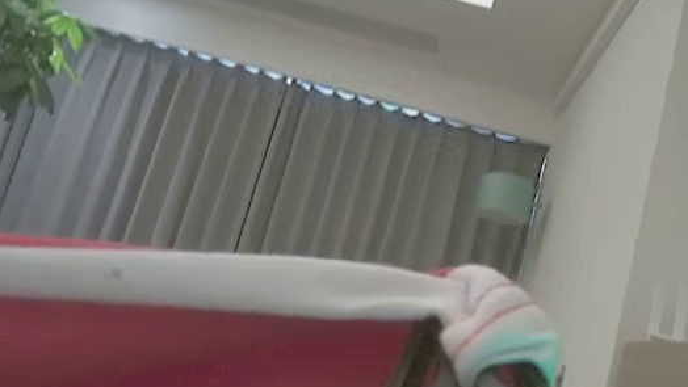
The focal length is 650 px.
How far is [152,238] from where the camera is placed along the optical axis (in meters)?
3.71

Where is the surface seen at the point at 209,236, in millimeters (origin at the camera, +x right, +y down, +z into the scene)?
(-723, 247, 3732)

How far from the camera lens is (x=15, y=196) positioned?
386.6 cm

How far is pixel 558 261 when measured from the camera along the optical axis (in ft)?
8.56

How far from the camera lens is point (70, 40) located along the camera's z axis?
11.220ft

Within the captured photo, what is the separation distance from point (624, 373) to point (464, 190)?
2.24 m

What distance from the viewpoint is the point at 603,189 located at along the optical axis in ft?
7.17

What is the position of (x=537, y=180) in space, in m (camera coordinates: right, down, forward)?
(1.142, -0.084, 3.731)

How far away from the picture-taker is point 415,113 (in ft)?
12.56

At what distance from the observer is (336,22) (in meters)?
3.77

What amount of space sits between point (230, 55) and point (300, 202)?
0.94 m

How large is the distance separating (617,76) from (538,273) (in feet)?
3.31

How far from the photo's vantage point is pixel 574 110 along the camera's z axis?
3252 millimetres

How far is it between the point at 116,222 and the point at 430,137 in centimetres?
179.6

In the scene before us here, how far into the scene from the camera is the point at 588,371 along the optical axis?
5.799ft

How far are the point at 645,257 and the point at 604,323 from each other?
0.795 feet

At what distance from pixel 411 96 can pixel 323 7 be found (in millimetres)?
682

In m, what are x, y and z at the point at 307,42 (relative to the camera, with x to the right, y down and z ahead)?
(-0.192, -0.868, 3.958)

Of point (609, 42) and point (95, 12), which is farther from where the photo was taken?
point (95, 12)
